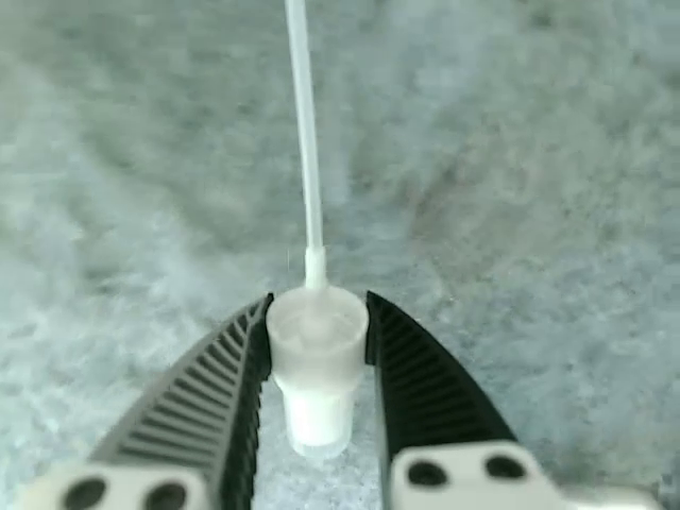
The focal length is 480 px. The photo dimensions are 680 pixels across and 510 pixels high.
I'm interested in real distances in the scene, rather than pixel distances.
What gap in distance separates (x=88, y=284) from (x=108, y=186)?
0.037m

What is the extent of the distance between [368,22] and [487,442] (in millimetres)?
107

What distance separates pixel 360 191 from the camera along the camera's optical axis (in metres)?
0.148

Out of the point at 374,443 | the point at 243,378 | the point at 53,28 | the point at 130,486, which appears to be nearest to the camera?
the point at 130,486

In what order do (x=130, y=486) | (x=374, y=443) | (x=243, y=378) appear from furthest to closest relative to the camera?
(x=374, y=443) > (x=243, y=378) > (x=130, y=486)

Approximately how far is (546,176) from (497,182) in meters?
0.014

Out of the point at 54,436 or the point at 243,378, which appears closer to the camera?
the point at 243,378

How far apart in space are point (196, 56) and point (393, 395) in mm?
106

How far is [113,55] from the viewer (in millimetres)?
136

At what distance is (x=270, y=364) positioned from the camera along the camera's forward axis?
123mm

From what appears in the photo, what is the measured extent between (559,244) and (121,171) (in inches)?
5.44

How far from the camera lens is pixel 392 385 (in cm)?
9.8

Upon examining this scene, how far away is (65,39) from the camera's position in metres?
0.135

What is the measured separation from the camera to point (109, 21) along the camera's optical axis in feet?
0.435

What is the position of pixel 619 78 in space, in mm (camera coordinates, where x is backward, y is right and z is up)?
(-131, 77, 49)

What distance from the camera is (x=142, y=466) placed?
0.248 ft

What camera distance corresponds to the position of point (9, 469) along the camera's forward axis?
204 mm

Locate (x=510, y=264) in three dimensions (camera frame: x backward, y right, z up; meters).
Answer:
(-0.154, 0.055, -0.002)

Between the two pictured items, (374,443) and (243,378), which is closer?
(243,378)

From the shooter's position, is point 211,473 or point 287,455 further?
point 287,455

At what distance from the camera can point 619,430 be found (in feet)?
0.574

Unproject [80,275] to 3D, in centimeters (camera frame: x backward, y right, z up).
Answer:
(-16.5, -8.9, -0.6)

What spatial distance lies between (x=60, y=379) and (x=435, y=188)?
15.6cm
